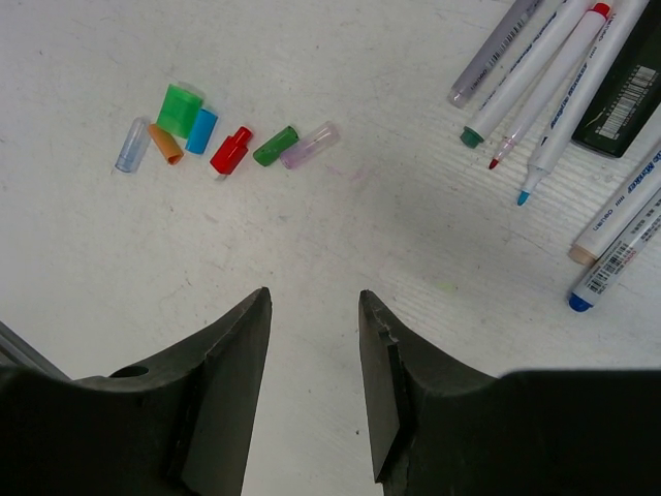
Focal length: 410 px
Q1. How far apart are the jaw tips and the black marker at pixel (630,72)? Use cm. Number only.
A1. 17.8

